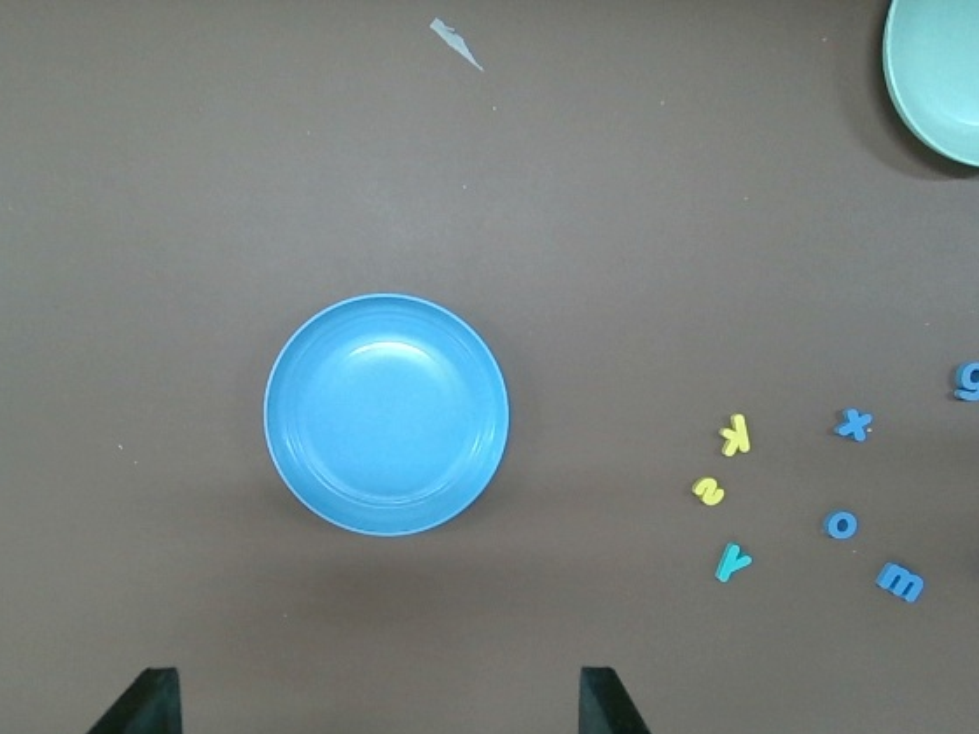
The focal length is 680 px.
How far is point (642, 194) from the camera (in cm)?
55.4
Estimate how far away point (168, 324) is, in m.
0.561
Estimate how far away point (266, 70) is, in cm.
53.7
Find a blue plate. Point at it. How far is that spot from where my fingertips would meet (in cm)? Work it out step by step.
Where the fingertips would meet: at (382, 683), depth ≈ 16.4 cm
Blue plate: at (388, 415), depth ≈ 56.5 cm
Ahead = object depth - fingertip depth = 56.5 - 16.4 = 40.1 cm
Right of the fingertips ≈ -2.0 cm
Down from the fingertips ≈ -7.2 cm
Straight-line distance = √(ahead² + right² + down²) = √(40.1² + (-2.0)² + (-7.2)²) = 40.8 cm
